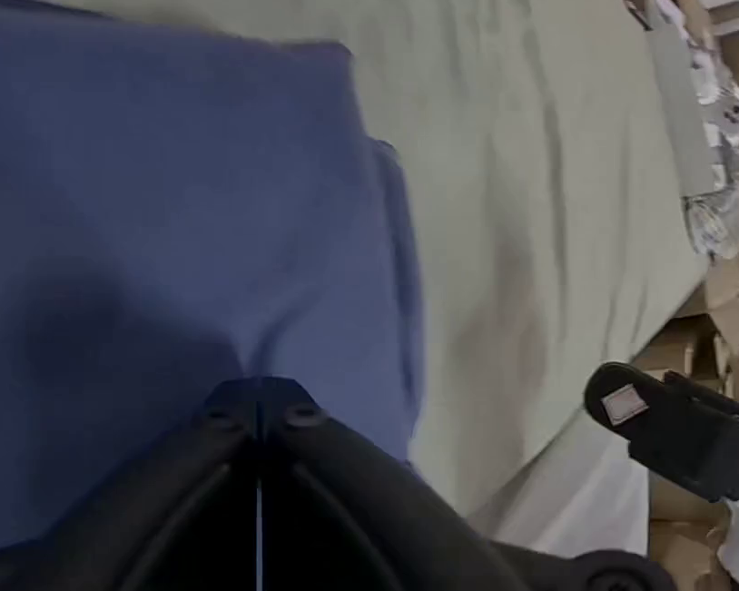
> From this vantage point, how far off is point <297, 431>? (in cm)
9.1 cm.
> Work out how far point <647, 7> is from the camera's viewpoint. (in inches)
31.1 in.
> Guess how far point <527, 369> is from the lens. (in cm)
31.5 cm.
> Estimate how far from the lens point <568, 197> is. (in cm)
36.9 cm.
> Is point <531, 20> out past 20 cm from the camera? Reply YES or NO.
YES.
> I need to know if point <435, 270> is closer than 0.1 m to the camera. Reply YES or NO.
NO.
